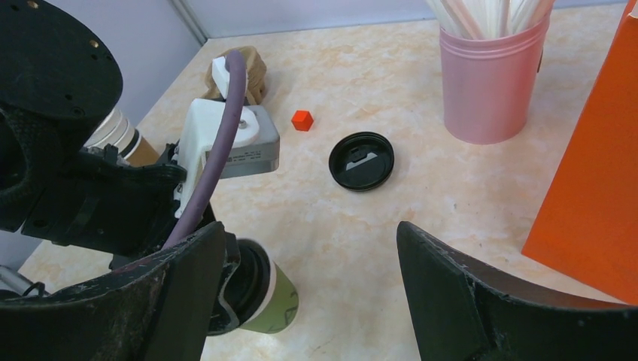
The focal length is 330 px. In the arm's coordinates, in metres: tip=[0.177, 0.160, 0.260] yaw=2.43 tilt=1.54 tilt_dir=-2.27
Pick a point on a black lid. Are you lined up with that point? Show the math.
Black lid: at (362, 156)
Spot straight below the gripper: (395, 345)
Offset right in the picture: about -0.009 m
Offset up in the picture: about 0.248 m
Picture right, in the arm's axes = (cos(yaw), sin(yaw)) = (cos(2.43), sin(2.43)) = (-0.757, 0.653)
Picture up, in the arm's axes = (-sin(yaw), cos(yaw)) = (-0.653, -0.757)
Move = offset right * picture right + offset up * picture up = -0.009 * (-0.757, 0.653) + 0.248 * (-0.653, -0.757) = (-0.155, -0.194) m
Goal = tip + move = (0.177, 0.160) + (-0.155, -0.194) = (0.022, -0.034) m
Length of the move = sqrt((-0.155)^2 + (-0.194)^2) = 0.248 m
Lined up (within 0.02 m)? 0.248 >= 0.02, so no
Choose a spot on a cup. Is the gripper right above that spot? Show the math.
Cup: at (488, 67)
Spot straight below the gripper: (395, 345)
Offset right in the picture: about 0.153 m
Offset up in the picture: about 0.233 m
Picture right, in the arm's axes = (cos(yaw), sin(yaw)) = (cos(2.43), sin(2.43)) = (-0.757, 0.653)
Picture up, in the arm's axes = (-sin(yaw), cos(yaw)) = (-0.653, -0.757)
Move = offset right * picture right + offset up * picture up = 0.153 * (-0.757, 0.653) + 0.233 * (-0.653, -0.757) = (-0.268, -0.076) m
Goal = tip + move = (0.177, 0.160) + (-0.268, -0.076) = (-0.091, 0.084) m
Length of the move = sqrt((-0.268)^2 + (-0.076)^2) = 0.279 m
Lined up (within 0.02 m)? 0.279 >= 0.02, so no
